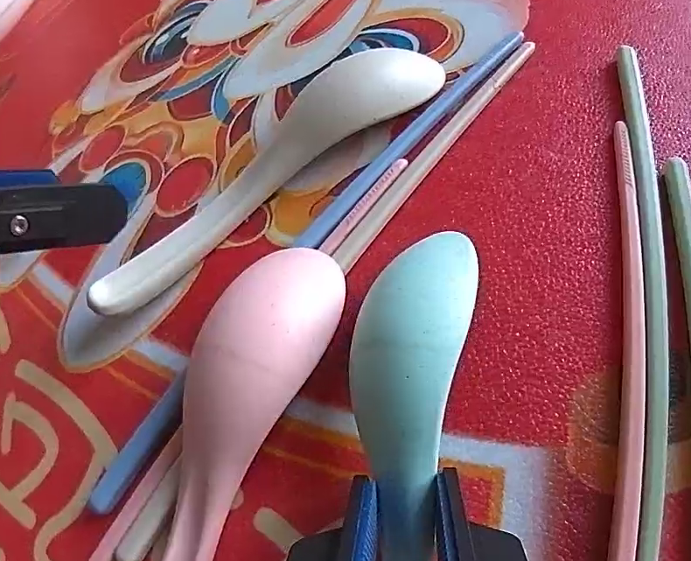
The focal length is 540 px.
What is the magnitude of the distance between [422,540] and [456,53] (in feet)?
0.568

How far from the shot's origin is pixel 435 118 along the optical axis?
0.177m

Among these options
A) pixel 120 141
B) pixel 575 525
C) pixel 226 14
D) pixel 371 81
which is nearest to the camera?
pixel 575 525

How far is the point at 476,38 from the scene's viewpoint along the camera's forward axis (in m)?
0.198

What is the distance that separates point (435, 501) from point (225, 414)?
5.7 cm

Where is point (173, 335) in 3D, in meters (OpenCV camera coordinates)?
(-0.056, 0.017, 0.169)

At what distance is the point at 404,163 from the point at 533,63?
6.9 cm

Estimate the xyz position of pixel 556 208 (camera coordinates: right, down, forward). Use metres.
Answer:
(0.063, -0.023, 0.154)

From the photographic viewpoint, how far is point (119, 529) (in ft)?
0.462

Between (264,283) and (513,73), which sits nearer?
(264,283)

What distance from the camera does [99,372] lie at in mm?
172

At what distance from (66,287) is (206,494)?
11.1 centimetres

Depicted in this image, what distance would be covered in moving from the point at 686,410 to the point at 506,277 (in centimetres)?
6.2

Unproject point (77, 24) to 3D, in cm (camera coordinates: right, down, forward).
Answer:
(-18.8, -18.4, 31.5)

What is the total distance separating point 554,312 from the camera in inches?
5.50

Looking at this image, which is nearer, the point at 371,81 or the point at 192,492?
the point at 192,492

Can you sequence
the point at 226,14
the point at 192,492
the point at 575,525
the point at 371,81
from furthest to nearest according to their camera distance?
the point at 226,14 > the point at 371,81 > the point at 192,492 > the point at 575,525

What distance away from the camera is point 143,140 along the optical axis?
22.2 centimetres

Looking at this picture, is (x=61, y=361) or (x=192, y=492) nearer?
(x=192, y=492)

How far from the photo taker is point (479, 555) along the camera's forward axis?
82 millimetres

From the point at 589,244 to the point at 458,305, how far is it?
0.051 metres

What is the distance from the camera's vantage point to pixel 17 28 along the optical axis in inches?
14.31

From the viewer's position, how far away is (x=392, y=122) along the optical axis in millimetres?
185
